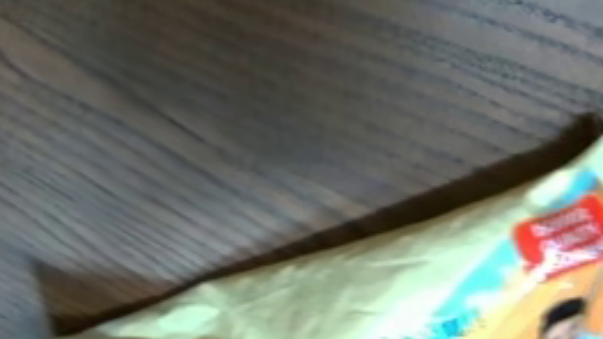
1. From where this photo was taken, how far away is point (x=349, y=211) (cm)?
24.0 cm
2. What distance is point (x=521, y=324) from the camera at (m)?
0.231 m
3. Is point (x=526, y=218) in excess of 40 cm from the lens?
no
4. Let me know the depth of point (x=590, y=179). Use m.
0.223 m
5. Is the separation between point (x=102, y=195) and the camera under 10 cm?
no
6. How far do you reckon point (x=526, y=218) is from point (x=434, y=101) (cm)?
4.3 cm
